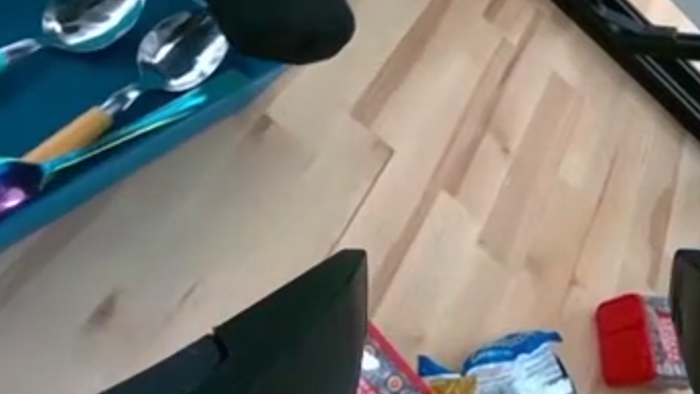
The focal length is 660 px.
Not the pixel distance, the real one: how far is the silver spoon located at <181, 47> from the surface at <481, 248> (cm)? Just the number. 24.4
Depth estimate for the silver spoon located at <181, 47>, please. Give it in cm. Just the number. 39.6
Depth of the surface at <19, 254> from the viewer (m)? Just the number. 0.352
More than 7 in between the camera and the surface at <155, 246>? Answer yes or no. yes
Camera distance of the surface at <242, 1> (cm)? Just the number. 26.6
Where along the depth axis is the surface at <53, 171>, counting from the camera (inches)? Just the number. 14.0
